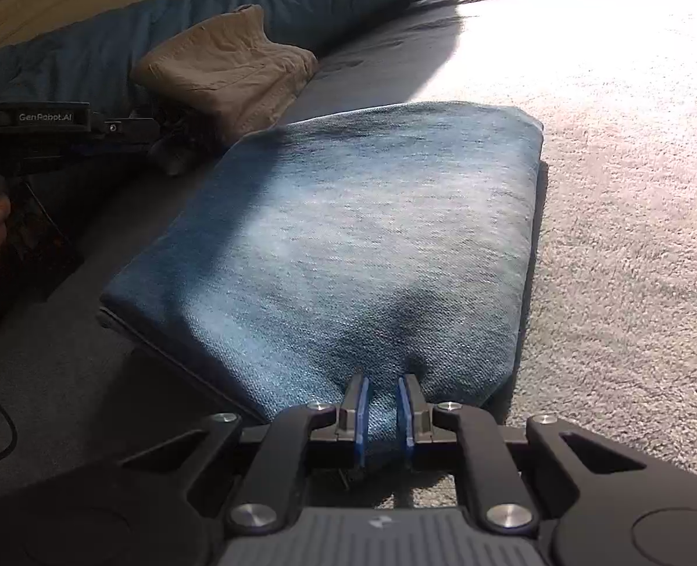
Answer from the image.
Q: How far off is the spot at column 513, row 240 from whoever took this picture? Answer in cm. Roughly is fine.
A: 19 centimetres
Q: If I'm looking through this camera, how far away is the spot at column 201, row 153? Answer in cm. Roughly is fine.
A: 51 centimetres
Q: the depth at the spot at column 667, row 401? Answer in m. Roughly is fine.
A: 0.12 metres
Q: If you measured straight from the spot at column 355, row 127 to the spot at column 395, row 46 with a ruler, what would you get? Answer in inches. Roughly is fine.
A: 17 inches
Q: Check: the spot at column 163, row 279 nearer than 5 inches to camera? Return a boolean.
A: false
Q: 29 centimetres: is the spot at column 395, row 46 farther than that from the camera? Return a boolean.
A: true
